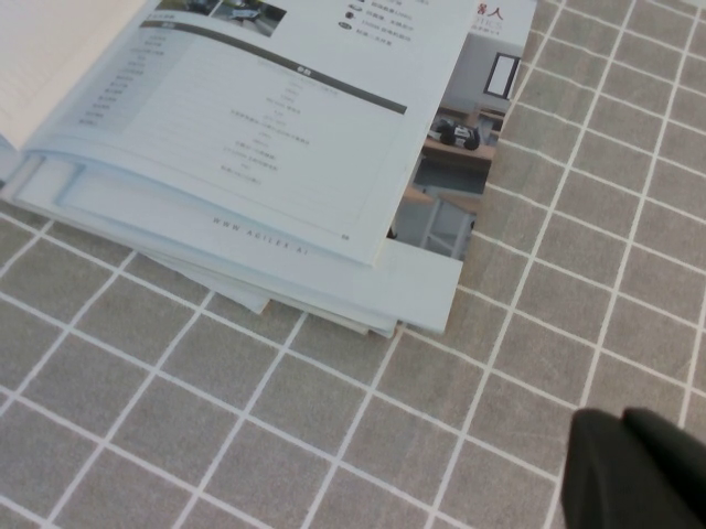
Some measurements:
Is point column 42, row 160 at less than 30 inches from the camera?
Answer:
Yes.
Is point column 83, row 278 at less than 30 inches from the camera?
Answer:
Yes.
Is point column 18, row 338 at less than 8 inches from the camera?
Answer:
No.
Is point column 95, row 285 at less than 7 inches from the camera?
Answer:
No.
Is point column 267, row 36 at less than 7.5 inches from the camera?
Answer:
No.
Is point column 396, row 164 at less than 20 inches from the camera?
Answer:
Yes.
